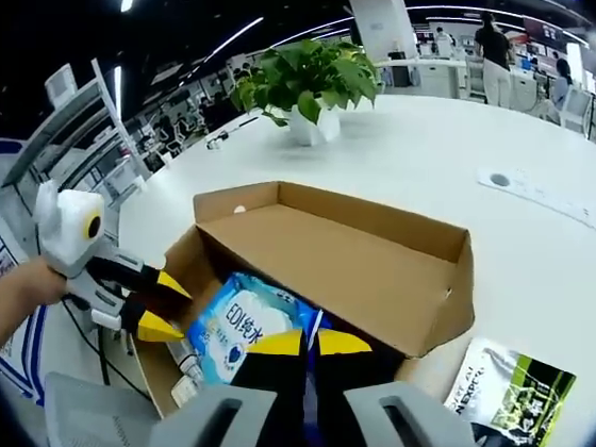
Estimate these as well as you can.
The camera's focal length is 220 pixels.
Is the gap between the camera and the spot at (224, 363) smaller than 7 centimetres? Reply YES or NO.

NO

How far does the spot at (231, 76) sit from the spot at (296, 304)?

My estimate is 6.715 metres.

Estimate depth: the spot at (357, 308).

The depth is 0.140 metres.

